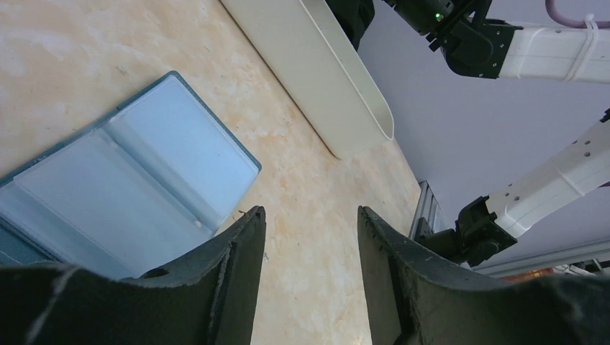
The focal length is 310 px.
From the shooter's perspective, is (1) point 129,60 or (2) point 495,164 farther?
(2) point 495,164

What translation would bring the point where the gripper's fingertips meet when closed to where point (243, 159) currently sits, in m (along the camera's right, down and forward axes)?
(-0.052, -0.029, 0.094)

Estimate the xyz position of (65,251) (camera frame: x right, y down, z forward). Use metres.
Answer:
(-0.112, 0.036, 0.140)

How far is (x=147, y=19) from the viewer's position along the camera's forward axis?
0.836 ft

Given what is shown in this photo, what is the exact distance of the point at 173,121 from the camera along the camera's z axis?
210 mm

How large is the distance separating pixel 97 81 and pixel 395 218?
0.481 meters

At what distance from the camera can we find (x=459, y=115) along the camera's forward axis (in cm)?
76.9

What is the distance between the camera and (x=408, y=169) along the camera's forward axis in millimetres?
768

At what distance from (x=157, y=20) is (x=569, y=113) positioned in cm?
81.8

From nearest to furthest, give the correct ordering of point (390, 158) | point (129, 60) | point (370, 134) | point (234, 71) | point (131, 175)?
point (131, 175) → point (129, 60) → point (234, 71) → point (370, 134) → point (390, 158)

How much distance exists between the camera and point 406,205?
2.073ft

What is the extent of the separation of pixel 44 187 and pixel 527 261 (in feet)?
3.218

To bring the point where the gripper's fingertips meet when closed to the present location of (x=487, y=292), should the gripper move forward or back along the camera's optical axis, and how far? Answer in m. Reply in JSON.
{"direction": "back", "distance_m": 0.107}

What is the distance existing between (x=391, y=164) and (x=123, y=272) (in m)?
0.575

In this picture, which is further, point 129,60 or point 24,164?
point 129,60

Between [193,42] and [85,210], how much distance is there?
0.199 m

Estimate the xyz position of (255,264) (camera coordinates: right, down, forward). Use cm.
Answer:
(-2.1, 3.6, 12.1)

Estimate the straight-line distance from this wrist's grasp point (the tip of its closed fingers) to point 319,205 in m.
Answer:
0.212

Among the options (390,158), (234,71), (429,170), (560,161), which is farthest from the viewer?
(429,170)

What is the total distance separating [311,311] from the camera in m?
0.277

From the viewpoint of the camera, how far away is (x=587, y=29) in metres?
0.337

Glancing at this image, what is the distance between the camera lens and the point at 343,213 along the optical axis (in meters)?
0.400

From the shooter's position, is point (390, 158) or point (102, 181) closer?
point (102, 181)

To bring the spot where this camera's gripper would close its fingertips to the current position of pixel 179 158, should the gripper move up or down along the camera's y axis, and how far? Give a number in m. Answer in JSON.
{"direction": "up", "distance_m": 0.029}

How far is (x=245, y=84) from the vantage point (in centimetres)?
33.4

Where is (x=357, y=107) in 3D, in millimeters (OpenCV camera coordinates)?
(59, -81, 384)

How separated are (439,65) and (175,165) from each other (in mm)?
724
